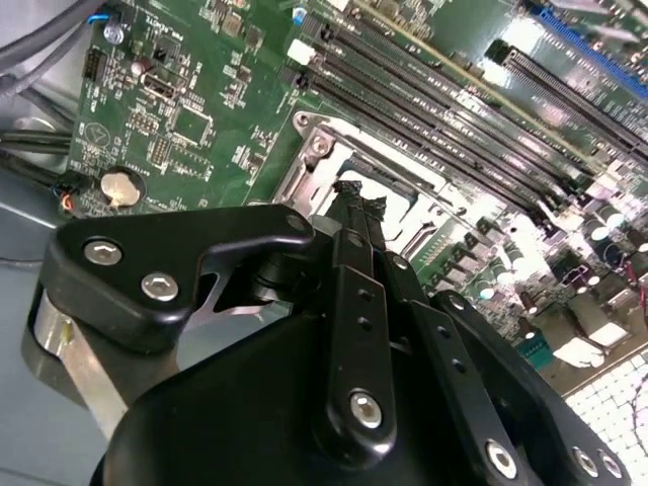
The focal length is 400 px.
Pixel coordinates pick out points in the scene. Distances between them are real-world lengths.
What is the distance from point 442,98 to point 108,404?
0.17m

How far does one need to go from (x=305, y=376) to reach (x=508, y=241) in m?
0.18

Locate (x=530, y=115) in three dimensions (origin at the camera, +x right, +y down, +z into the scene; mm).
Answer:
(93, -56, 179)

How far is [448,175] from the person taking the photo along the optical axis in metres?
0.20

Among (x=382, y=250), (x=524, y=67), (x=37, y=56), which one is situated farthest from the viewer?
(x=37, y=56)

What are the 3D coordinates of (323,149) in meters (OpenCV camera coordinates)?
(0.001, -0.043, 0.188)

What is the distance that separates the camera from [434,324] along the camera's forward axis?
9.3 cm

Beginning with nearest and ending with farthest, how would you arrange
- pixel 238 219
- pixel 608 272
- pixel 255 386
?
pixel 255 386
pixel 238 219
pixel 608 272

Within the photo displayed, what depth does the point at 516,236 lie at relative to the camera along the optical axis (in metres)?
0.22

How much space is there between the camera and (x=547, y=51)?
0.539ft

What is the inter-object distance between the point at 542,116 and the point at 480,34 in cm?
4.8

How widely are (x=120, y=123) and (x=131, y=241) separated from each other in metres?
0.14

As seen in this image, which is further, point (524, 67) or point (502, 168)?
point (502, 168)

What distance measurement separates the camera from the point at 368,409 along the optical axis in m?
0.06

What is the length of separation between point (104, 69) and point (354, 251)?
147 mm

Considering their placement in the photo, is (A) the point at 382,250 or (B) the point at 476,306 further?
(B) the point at 476,306

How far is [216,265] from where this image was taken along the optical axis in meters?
0.09

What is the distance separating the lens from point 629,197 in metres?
0.20

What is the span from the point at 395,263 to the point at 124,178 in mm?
151

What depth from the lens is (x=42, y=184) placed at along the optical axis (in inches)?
9.06

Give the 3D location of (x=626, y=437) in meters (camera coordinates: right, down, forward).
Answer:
(0.153, 0.099, 0.201)

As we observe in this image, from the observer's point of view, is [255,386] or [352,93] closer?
[255,386]

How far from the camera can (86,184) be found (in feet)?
0.68
